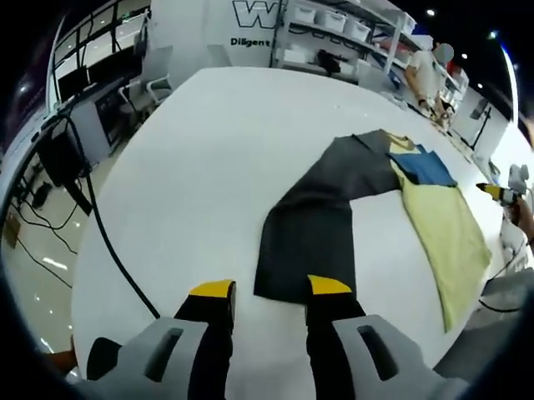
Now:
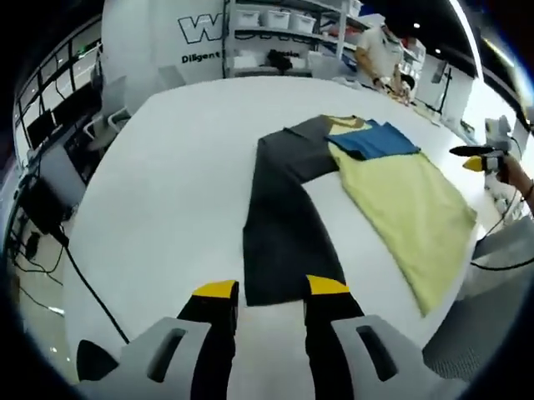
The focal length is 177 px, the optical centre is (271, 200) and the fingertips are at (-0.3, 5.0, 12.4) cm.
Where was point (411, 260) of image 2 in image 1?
[445, 281]
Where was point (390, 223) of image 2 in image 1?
[434, 246]
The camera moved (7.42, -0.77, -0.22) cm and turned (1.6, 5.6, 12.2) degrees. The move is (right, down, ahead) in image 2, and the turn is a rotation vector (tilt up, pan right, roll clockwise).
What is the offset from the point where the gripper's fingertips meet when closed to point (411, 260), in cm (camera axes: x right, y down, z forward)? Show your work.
Same point in image 1: (445, 281)
Lens distortion: too large to triangulate
Depth by eye ≈ 15.1 cm
Right of the camera ≈ 16.7 cm
Down from the camera ≈ 7.2 cm
From the fingertips = (right, down, depth) − fingertips = (16.7, 7.2, 15.1) − (-0.3, 5.0, 12.4) = (17.0, 2.2, 2.7) cm
Between the fingers? no
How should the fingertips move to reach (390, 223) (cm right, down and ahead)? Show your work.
Same point in image 1: (434, 246)
Lens distortion: too large to triangulate
Depth by eye ≈ 18.7 cm
Right of the camera ≈ 15.1 cm
Down from the camera ≈ 3.0 cm
From the fingertips = (right, down, depth) − fingertips = (15.1, 3.0, 18.7) − (-0.3, 5.0, 12.4) = (15.4, -2.0, 6.3) cm
Between the fingers? no
